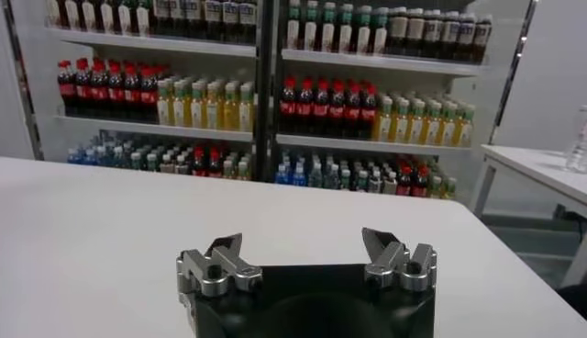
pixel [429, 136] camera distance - 1.38 m.
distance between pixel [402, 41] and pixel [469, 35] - 0.27 m.
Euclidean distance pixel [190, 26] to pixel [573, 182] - 1.45 m.
